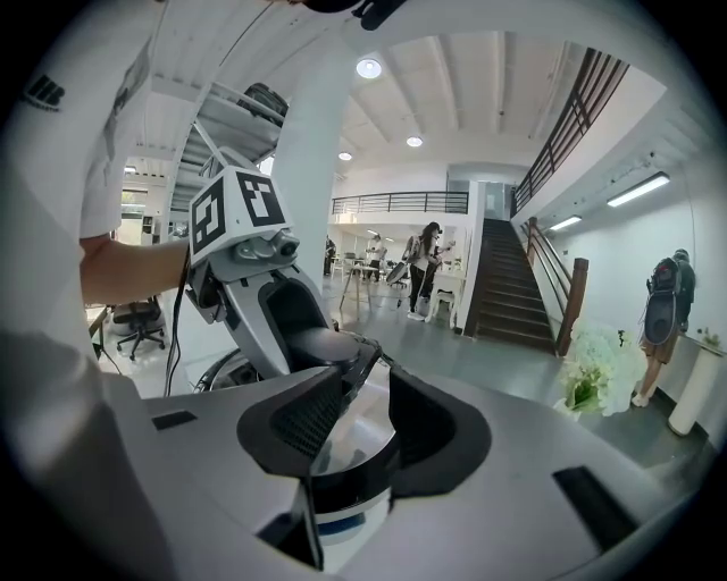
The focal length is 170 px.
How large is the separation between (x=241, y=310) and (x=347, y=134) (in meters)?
8.153

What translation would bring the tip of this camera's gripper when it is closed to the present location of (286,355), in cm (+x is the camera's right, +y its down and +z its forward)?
(-5.4, 0.3, 1.5)

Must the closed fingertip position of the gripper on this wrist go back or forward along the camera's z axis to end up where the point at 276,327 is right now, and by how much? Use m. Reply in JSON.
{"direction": "forward", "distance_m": 0.021}

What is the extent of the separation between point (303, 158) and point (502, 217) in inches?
277.84

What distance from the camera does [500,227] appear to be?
171.25 inches

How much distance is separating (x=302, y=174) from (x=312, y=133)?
0.239 meters

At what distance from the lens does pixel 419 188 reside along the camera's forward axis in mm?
6122

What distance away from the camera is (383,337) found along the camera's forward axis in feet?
6.611

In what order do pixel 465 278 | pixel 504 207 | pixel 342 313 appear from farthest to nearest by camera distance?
pixel 504 207
pixel 342 313
pixel 465 278

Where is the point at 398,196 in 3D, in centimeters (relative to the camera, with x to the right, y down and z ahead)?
(130.3, -352.3, 644.0)

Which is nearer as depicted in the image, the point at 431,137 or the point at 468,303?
the point at 468,303

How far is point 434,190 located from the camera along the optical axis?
594.6 cm

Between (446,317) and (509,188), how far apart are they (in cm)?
588.6

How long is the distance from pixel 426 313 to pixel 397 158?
653.3 centimetres

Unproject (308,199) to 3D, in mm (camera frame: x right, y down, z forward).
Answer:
(-276, -410, 756)

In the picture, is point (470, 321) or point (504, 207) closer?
point (470, 321)

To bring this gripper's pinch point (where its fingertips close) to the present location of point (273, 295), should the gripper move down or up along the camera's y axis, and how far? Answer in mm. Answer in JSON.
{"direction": "up", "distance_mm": 41}

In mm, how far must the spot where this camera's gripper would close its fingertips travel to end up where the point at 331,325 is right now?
90

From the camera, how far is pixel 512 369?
4.418ft

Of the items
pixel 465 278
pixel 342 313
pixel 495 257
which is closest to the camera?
pixel 465 278

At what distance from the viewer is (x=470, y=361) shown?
154.7 centimetres

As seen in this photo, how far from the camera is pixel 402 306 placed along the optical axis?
328.9cm

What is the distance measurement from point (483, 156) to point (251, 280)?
7826 mm

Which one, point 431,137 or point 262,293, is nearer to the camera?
point 262,293

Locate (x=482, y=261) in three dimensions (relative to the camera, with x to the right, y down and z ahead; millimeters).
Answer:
(1484, -288, 1942)

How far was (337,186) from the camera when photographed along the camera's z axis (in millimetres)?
7318

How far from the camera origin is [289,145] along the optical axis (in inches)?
25.94
